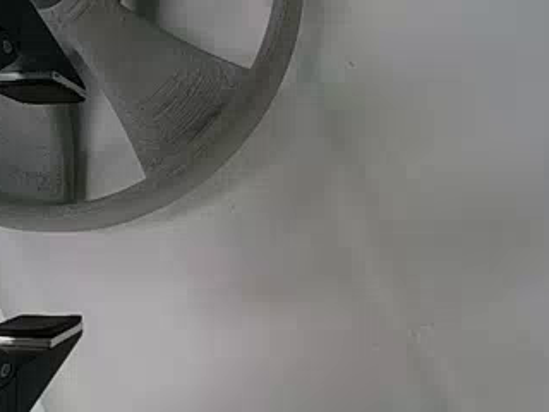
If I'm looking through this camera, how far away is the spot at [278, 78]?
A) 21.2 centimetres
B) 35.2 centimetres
A)
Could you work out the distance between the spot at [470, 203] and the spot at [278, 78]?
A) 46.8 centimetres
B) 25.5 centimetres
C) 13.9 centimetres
C)
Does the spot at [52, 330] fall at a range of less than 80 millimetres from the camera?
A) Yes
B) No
B)
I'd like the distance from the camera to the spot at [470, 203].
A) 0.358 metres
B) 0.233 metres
B)
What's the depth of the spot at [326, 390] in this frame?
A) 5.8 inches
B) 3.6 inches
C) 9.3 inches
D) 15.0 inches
C)
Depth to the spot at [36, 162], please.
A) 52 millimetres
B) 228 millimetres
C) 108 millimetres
B)
